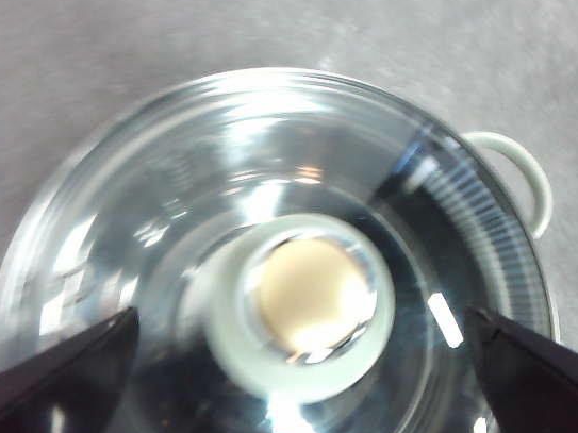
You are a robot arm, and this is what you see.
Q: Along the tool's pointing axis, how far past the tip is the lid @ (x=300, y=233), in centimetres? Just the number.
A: 5.5
